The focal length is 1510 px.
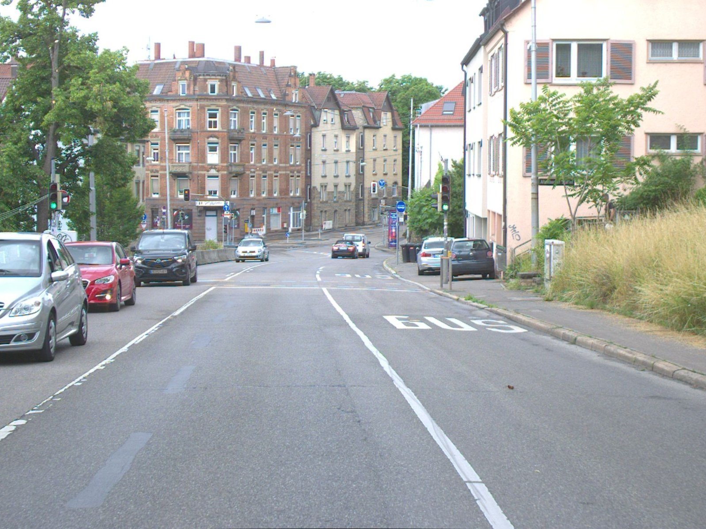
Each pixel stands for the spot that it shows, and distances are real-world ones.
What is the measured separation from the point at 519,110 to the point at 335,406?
1410 inches

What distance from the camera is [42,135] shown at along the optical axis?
60842mm

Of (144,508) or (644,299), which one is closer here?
(144,508)

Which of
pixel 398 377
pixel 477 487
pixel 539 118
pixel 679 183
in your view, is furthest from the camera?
pixel 679 183

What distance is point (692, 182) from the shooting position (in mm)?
47151

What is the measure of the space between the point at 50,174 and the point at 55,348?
140 ft

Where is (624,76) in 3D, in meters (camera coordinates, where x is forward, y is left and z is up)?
(48.12, -8.60, 5.95)

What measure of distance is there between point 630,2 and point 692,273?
26596 mm

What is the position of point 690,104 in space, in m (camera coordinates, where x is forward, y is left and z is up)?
(48.17, -10.72, 5.06)

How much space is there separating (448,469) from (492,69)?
52.7m

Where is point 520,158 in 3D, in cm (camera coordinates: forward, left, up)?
(4844, -538, 336)

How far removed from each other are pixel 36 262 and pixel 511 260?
2914 centimetres

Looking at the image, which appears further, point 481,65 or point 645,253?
point 481,65

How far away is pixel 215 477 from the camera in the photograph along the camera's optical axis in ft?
31.3

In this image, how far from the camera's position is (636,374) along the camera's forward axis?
17.7m

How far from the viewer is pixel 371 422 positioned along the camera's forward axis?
40.5 feet

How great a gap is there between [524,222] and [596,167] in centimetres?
870

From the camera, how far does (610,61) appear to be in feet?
159

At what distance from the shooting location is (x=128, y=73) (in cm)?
6205

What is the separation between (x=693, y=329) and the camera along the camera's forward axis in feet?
75.2

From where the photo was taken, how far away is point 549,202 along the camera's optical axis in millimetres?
43095

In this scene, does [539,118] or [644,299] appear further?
[539,118]

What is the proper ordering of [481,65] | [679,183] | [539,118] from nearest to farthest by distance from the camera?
[539,118] → [679,183] → [481,65]
